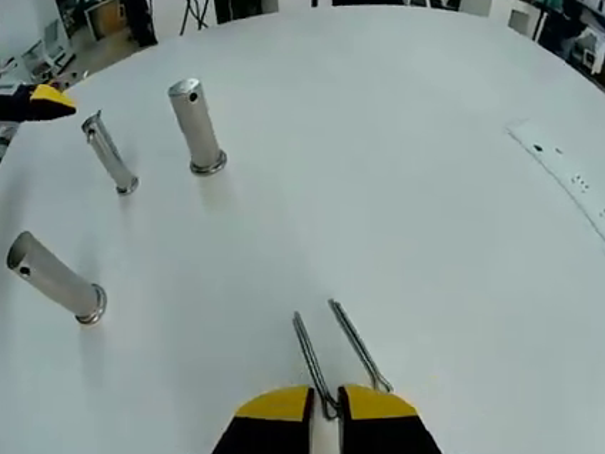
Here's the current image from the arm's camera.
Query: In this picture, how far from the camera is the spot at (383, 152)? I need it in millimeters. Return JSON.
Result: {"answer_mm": 206}
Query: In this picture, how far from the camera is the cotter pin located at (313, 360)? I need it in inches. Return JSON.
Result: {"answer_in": 4.9}
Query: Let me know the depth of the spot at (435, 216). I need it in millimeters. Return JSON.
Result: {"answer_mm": 172}
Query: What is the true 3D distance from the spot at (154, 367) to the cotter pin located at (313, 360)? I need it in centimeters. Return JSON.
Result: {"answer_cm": 7.8}
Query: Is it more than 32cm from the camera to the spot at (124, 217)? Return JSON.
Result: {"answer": false}
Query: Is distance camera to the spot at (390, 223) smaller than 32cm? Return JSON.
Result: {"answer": true}
